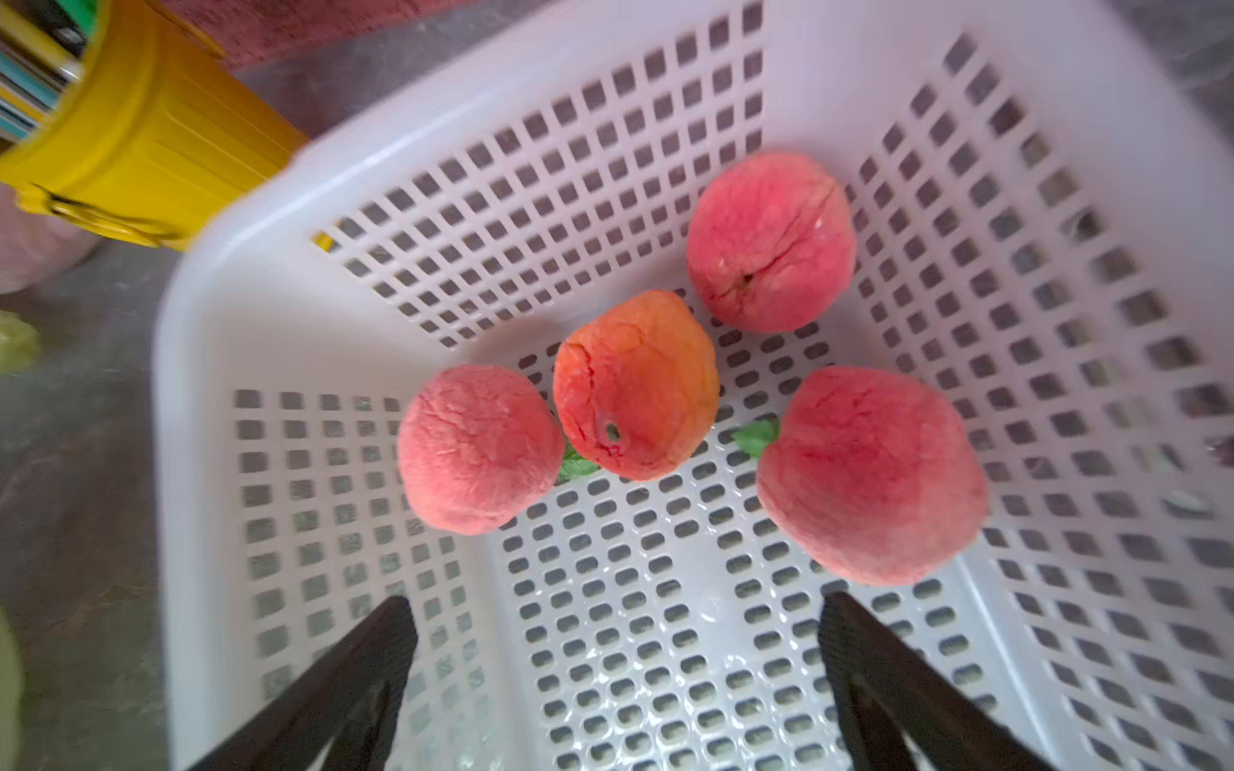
The pink fruit at column 773, row 242 is how far from the yellow pencil cup at column 156, row 140?
(1) 0.261 m
(2) 0.151 m
Answer:
(1)
0.04 m of clearance, enough for the orange peach at column 636, row 381?
(1) No
(2) Yes
Answer:
(1)
How much distance separates the camera from the pink fruit at column 773, row 242?
(1) 0.285 m
(2) 0.148 m
Answer:
(2)
Which object lies further away from the lens, the orange peach at column 636, row 381 or the white basket at column 614, row 624?
(1) the orange peach
(2) the white basket
Answer:
(2)
Quick check: the pink fruit at column 773, row 242 wider than 0.07 m?
(1) Yes
(2) No
Answer:
(2)
What distance separates the yellow pencil cup at column 156, row 140 from the camera?
(1) 0.187 m
(2) 0.358 m
Answer:
(1)
